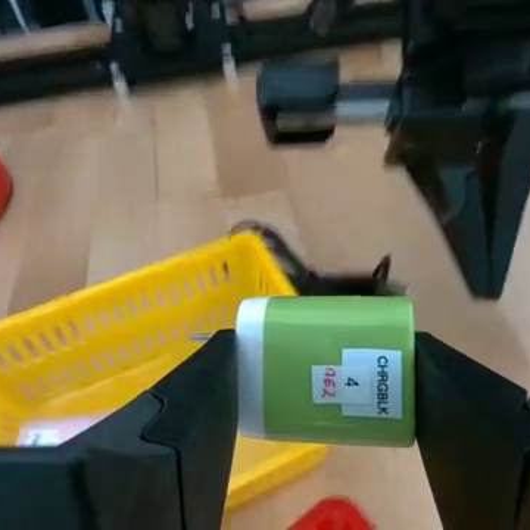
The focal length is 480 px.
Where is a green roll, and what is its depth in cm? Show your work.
Location: (326, 345)
Opposite edges: (325, 298), (325, 442)
Size in pixels = 442 - 298 = 144 px
Physical size: about 2.9 cm
Distance from the camera = focal length * physical size / size in pixels = 480 * 2.9 / 144 = 9.7 cm
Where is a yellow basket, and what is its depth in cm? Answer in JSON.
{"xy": [64, 361], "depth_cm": 22.9}
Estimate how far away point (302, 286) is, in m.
0.27
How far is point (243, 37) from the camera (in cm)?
47.1
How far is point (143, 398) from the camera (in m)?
0.07
